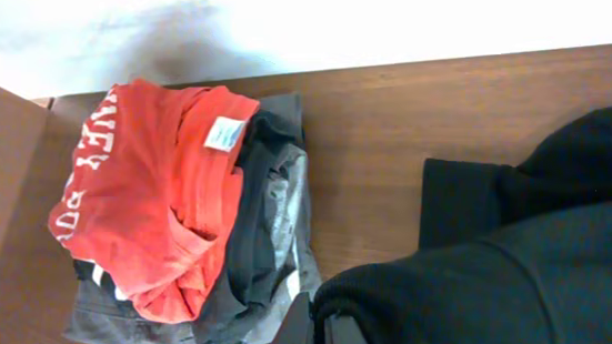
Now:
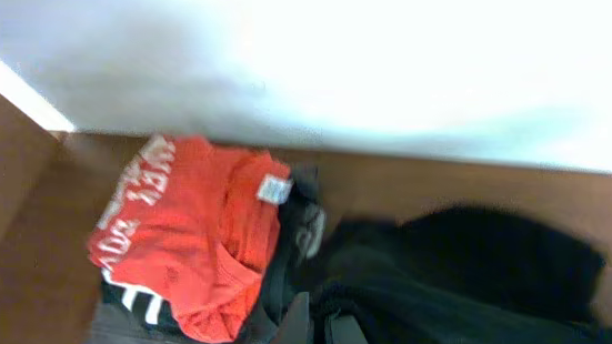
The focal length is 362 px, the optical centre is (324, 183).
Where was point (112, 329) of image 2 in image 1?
[90, 306]
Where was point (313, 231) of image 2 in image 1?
[291, 178]
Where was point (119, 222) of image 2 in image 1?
[73, 194]
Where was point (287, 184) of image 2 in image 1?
[243, 125]
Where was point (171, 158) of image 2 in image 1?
[115, 112]
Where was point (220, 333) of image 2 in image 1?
[178, 311]
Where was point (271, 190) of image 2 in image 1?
[222, 135]
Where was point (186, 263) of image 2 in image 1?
[129, 236]
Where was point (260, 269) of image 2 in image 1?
[214, 234]
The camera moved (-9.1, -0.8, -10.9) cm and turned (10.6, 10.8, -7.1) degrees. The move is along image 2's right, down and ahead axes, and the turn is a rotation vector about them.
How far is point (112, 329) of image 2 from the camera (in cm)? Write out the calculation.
Same point in image 1: (90, 306)
Lens distortion: small
With the camera's turn undone = (90, 306) rotated by (-10.6, -10.8, 7.1) degrees = (-73, 373)
Parallax in x = -73 - 112 = -185 px
Pixels from centre = -73 - 324 = -397 px
Depth = (focal length × move right - pixels from centre × move ahead) / parallax = (362 × (-9.1) - (-397) × (-10.9)) / (-185) = (-3294.2 - 4327.3) / (-185) = -7621.5 / (-185) = 41.2 cm
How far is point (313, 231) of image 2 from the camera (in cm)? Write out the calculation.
Same point in image 1: (291, 178)
Lens distortion: small
With the camera's turn undone = (291, 178) rotated by (-10.6, -10.8, 7.1) degrees = (216, 238)
Parallax in x = 216 - 313 = -97 px
Pixels from centre = 216 - 324 = -108 px
Depth = (focal length × move right - pixels from centre × move ahead) / parallax = (362 × (-9.1) - (-108) × (-10.9)) / (-97) = (-3294.2 - 1177.2) / (-97) = -4471.4 / (-97) = 46.1 cm
